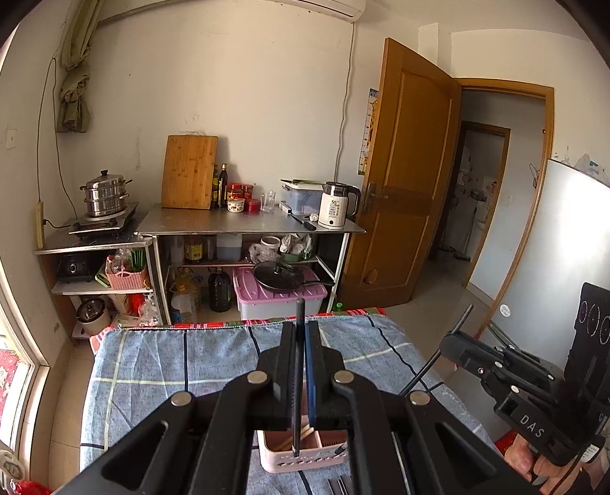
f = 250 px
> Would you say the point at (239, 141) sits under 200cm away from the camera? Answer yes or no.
yes
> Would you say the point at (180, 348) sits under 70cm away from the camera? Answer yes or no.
yes
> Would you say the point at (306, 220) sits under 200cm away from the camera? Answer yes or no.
yes
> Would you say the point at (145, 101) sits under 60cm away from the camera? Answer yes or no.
no
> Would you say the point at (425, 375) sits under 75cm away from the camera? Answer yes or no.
yes
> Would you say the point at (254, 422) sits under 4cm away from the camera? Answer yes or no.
no
